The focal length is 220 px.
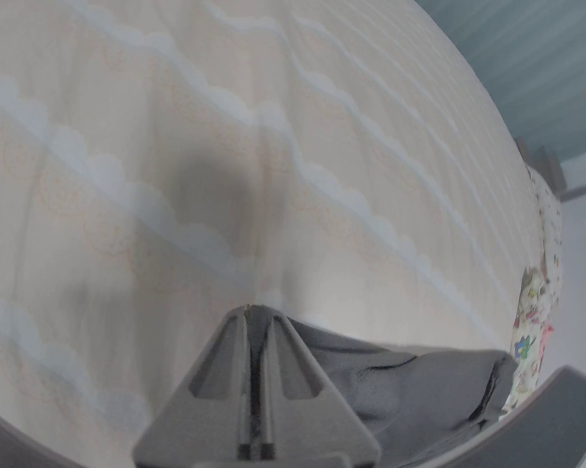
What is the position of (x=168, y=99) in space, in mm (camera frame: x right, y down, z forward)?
(-59, -65, 85)

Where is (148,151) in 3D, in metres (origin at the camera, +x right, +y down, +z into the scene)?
(-0.062, -0.035, 0.080)

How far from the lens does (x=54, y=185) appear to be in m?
0.06

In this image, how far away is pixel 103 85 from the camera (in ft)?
0.23

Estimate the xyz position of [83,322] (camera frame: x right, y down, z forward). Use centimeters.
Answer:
(-7.7, 3.8, 6.1)

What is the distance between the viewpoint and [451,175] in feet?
0.75

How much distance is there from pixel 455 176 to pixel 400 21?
14.09 inches

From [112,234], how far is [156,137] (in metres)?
0.05

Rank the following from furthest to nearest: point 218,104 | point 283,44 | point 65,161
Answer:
point 283,44
point 218,104
point 65,161

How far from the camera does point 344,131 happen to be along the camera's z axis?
0.14m

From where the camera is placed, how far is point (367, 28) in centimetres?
21.5

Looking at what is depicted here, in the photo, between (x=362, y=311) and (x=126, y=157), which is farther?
(x=362, y=311)

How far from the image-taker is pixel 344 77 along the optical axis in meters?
0.16

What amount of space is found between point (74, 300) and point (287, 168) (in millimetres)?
115

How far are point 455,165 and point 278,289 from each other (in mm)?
273

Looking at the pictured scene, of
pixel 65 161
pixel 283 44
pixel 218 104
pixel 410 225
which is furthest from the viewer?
pixel 410 225

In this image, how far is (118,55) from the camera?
0.07 meters

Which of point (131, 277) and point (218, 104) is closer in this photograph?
point (131, 277)

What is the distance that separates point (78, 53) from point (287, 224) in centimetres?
15.0

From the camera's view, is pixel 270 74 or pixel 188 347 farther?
pixel 270 74

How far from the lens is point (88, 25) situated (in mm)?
59

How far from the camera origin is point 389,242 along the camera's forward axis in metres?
0.15

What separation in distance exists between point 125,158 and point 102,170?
11 mm
